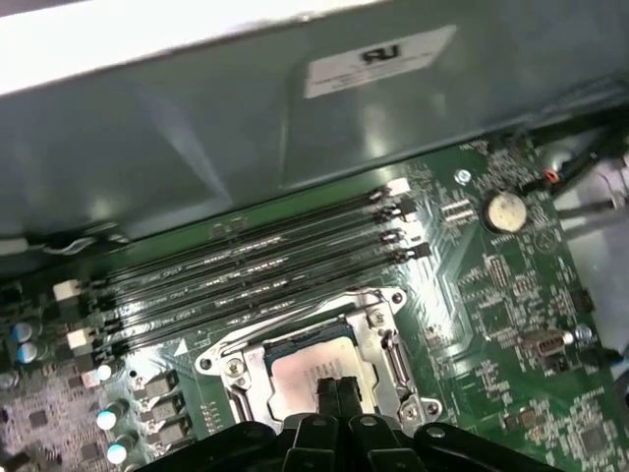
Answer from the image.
**Question:** Checking: how far is the cpu near (307, 372) from my camera right now? Reply in plain English.
**Answer:** Relative to the camera, the cpu near (307, 372) sits at a depth of 17.6 cm.

**Question:** What's the depth to the green board near (511, 296)? Reply in plain English.
**Answer:** From the lens, the green board near (511, 296) is about 19.7 cm away.

**Question:** Estimate the real-world distance between the green board near (511, 296) and the cpu near (307, 372). Reply in plain English.
**Answer:** The green board near (511, 296) and the cpu near (307, 372) sit about 11.0 cm from each other.

**Question:** quick check: the surface at (450, 287) or the surface at (161, 212) closer to cam? Reply in plain English.
**Answer:** The surface at (450, 287) and the surface at (161, 212) differ in depth, and the closer of them is the surface at (161, 212).

